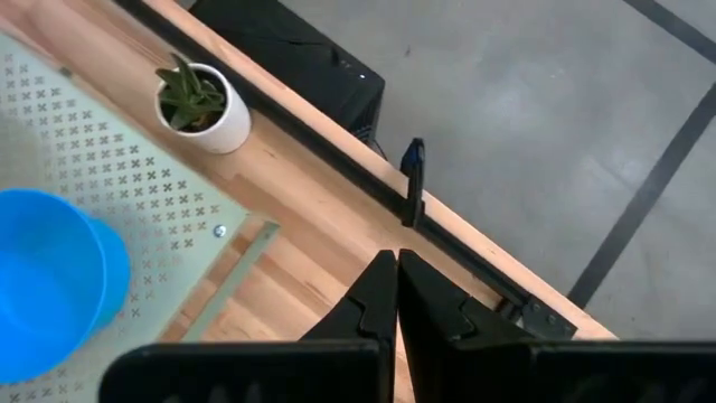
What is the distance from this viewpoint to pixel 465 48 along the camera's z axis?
1323 millimetres

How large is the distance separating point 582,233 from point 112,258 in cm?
137.5

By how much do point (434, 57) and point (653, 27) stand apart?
2.712ft

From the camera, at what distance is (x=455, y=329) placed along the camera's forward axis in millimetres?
61

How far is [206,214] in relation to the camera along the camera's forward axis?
0.280 m

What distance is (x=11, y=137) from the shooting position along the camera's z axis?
0.283 metres

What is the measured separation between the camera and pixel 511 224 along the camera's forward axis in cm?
126.1

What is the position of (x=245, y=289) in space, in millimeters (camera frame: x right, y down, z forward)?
(-134, 97, 408)

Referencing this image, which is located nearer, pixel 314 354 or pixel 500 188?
pixel 314 354

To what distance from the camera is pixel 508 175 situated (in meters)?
1.279

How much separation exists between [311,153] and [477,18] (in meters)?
1.204

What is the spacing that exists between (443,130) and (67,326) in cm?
119.3

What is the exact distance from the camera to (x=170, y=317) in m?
0.271

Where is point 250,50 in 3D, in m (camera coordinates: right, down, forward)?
(-0.247, -0.328, 0.778)

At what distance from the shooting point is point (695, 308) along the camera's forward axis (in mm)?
1219

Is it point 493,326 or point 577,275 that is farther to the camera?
point 577,275

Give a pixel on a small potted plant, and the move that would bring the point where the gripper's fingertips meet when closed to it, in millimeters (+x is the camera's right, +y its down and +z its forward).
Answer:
(201,105), offset (-168, -113, 241)

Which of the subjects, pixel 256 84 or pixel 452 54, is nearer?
pixel 256 84
